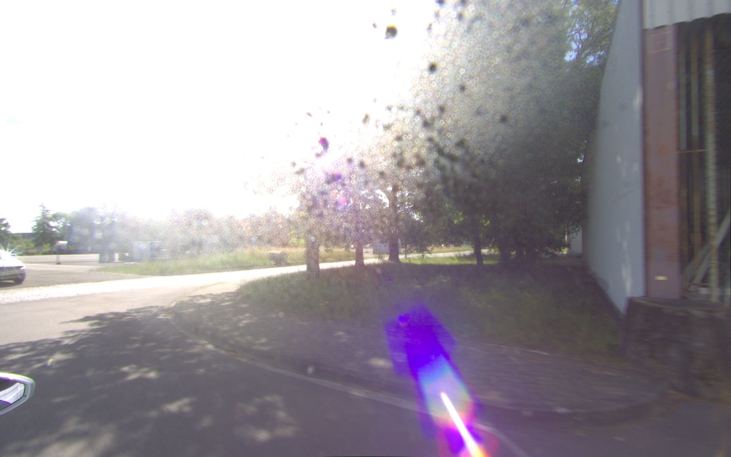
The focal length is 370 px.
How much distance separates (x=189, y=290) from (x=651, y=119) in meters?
13.9

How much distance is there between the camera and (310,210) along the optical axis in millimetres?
14536

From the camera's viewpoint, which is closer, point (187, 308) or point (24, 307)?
point (187, 308)

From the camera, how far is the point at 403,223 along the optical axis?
23781 millimetres

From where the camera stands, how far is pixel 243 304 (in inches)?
349

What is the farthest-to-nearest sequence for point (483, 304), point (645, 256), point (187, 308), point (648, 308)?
point (187, 308) > point (483, 304) > point (645, 256) > point (648, 308)

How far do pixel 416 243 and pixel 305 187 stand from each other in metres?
12.0

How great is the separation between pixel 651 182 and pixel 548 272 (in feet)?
36.6

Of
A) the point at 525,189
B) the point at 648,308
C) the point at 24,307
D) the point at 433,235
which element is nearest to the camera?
the point at 648,308

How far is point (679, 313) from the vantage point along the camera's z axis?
3603 millimetres

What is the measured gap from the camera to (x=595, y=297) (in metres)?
7.96

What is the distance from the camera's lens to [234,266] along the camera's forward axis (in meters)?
26.5

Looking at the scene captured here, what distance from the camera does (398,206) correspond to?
21.8 m

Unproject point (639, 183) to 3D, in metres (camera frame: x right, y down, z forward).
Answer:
(3.92, -0.72, 5.36)

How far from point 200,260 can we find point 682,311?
87.1 feet

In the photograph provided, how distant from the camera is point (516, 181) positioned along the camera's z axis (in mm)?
12561

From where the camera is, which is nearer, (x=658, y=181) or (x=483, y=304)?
(x=658, y=181)

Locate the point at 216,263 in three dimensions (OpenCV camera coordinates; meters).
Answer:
(-10.26, 1.87, 25.64)

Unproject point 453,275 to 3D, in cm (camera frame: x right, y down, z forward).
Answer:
(338, 150, 1450)

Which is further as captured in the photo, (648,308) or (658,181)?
(658,181)

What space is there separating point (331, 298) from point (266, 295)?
7.03 feet

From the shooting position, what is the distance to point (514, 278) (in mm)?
13127

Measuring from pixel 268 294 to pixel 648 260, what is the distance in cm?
765
